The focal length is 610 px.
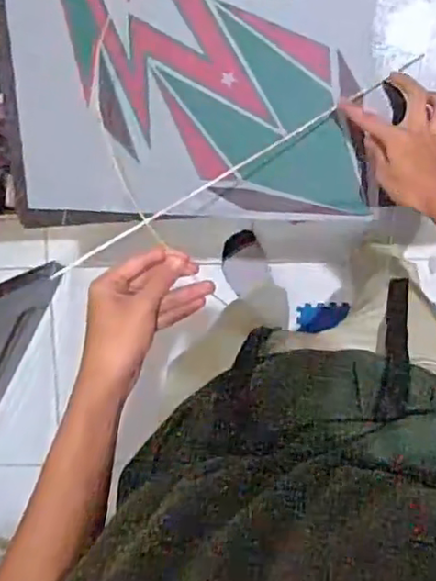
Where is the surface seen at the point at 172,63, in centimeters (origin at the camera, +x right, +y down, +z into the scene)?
(-5.2, -26.9, 70.5)

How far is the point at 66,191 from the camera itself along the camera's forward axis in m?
0.788

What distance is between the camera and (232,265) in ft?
4.708

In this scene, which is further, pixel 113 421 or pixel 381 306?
pixel 381 306

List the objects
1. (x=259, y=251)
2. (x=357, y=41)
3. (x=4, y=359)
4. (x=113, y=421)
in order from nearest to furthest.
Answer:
1. (x=113, y=421)
2. (x=357, y=41)
3. (x=259, y=251)
4. (x=4, y=359)

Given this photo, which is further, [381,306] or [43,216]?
[43,216]

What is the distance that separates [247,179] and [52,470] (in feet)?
1.165

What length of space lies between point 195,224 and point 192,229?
0.016 metres

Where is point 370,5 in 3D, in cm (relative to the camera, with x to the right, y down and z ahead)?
(17.3, -32.9, 64.2)

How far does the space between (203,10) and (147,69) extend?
9.5 cm

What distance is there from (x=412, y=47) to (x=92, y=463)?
1.741 feet

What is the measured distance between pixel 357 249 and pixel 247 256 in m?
0.262

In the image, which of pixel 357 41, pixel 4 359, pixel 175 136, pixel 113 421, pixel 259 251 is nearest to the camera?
pixel 113 421

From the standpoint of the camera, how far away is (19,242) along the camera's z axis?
183.0 cm

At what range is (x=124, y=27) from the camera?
27.46 inches

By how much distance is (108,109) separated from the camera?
2.386ft

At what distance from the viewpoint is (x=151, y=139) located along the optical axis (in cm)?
73.1

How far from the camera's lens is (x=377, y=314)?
2.135 ft

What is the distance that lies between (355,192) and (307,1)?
228 mm

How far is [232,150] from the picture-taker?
0.717 meters

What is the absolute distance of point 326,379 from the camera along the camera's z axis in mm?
503

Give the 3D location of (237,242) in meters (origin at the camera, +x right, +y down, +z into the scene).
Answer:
(0.052, -0.120, 1.450)
